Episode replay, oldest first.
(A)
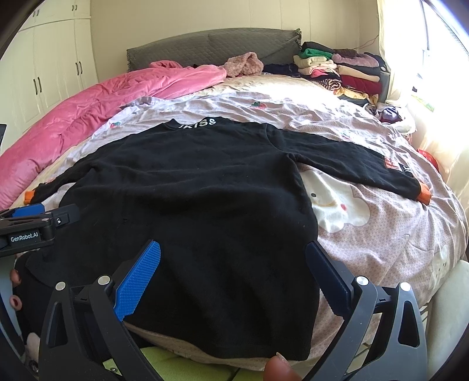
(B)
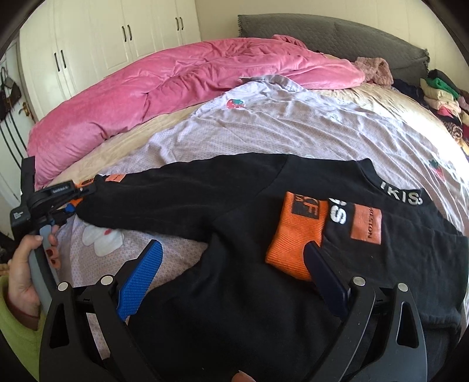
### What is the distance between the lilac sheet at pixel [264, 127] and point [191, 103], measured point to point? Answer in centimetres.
Estimated: 33.9 cm.

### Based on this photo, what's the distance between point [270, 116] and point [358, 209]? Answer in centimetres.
I'd say 28.2 cm.

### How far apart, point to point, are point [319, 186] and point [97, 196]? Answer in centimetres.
I'd say 33.3 cm.

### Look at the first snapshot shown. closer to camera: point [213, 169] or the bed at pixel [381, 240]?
Looks like the bed at pixel [381, 240].

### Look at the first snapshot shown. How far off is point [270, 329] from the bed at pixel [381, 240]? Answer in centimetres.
It's about 16.5 cm.

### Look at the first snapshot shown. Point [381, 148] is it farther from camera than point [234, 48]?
nope

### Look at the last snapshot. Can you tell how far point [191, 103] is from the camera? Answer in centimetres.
That's 54.9 cm.

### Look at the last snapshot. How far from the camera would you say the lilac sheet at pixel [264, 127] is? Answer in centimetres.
The depth is 33.9 cm.

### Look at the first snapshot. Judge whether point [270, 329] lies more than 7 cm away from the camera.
yep

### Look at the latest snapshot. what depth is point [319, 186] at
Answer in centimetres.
Roughly 20.5 cm.

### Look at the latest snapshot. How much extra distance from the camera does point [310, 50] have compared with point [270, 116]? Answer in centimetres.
Point [310, 50] is 86.8 cm farther back.

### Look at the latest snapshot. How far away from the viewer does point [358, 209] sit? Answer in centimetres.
About 16.7 cm.

